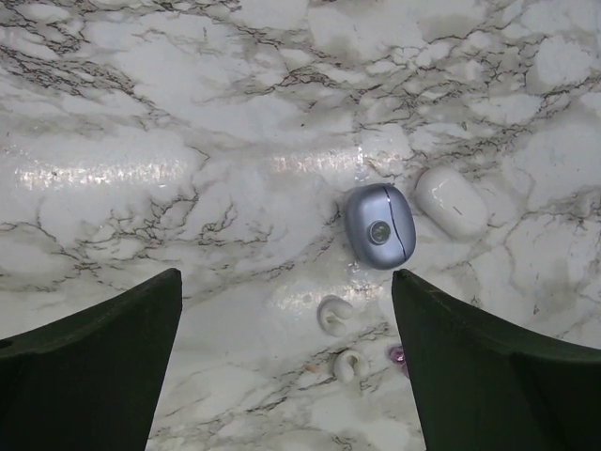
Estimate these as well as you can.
The estimated depth of point (x=481, y=403) from the camera is eight centimetres.
The camera is separated from point (x=8, y=348) by seven centimetres.
The nearer to the camera, of point (x=527, y=83) and point (x=112, y=76), is point (x=112, y=76).
The nearer to the camera, of point (x=423, y=192) and point (x=93, y=281), is point (x=93, y=281).
Looking through the camera, point (x=252, y=37) is about twenty-five centimetres away.
